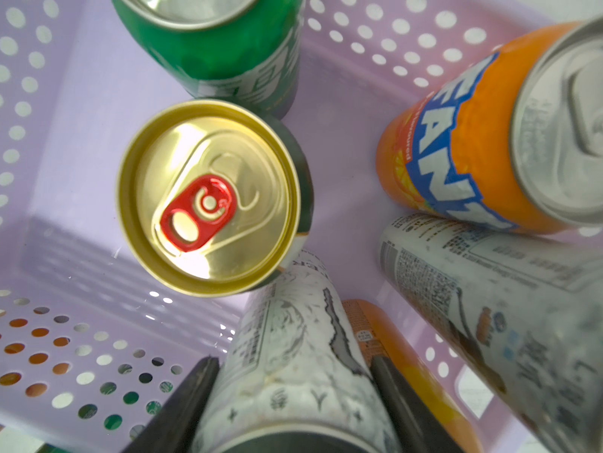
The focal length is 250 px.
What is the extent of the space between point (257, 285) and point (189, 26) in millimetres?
73

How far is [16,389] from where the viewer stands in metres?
0.13

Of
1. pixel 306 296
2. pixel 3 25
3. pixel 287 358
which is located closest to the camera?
pixel 287 358

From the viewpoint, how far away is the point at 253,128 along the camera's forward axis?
74 millimetres

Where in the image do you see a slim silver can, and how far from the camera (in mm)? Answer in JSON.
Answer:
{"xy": [287, 314], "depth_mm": 88}

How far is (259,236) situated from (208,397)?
0.140 ft

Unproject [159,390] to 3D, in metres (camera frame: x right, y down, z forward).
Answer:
(-0.094, 0.101, 0.165)

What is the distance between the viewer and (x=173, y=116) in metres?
0.07

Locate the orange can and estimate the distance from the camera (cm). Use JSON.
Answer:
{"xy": [464, 156], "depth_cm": 9.0}

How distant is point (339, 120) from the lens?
0.602 ft

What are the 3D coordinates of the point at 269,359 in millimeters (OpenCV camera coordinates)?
(-9, 33, 67)

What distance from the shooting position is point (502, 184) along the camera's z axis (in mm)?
83

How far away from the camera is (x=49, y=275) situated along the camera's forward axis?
19.1 cm

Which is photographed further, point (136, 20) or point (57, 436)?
point (57, 436)

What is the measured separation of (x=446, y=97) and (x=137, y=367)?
9.09 inches

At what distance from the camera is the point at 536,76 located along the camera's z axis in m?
0.07

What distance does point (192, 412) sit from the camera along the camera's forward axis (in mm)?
60

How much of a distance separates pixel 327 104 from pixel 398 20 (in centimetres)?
6.3

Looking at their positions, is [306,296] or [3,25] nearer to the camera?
[306,296]
